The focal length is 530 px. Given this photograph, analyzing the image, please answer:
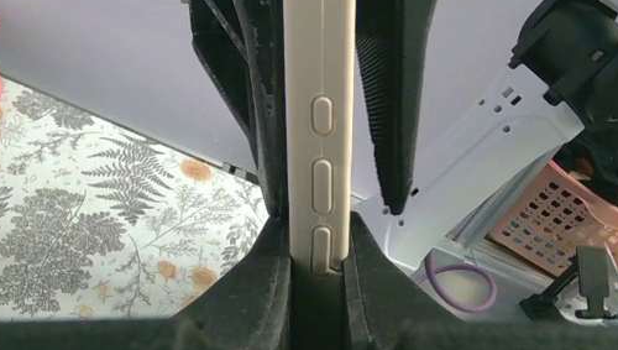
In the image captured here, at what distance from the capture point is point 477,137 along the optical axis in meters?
0.405

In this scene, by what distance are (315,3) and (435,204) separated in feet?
1.157

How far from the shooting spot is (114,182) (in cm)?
60.3

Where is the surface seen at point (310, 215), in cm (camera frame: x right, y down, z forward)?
(0.0, 0.8, 10.3)

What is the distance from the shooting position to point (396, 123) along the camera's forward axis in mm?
132

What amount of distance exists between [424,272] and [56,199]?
468 mm

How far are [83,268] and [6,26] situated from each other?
0.394m

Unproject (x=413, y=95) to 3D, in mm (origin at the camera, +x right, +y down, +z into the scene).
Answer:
(26, -20, 131)

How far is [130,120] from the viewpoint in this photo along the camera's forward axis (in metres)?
0.766

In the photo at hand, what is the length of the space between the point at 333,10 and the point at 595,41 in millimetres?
338

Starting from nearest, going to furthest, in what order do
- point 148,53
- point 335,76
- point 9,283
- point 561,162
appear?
point 335,76
point 9,283
point 148,53
point 561,162

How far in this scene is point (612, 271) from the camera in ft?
2.405

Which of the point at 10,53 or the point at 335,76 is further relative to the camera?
the point at 10,53

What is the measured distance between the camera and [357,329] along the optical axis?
0.072 m

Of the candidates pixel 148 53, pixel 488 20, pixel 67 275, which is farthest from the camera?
pixel 148 53

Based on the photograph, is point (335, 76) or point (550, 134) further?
point (550, 134)

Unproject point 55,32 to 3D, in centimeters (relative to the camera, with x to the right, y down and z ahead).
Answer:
(-33.5, -18.8, 70.3)

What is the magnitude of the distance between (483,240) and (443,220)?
1.641 feet

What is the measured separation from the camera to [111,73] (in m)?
0.731

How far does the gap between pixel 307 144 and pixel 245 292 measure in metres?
0.028

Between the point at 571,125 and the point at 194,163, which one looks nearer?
the point at 571,125

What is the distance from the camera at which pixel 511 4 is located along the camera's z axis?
65.3 centimetres

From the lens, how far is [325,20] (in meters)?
0.089
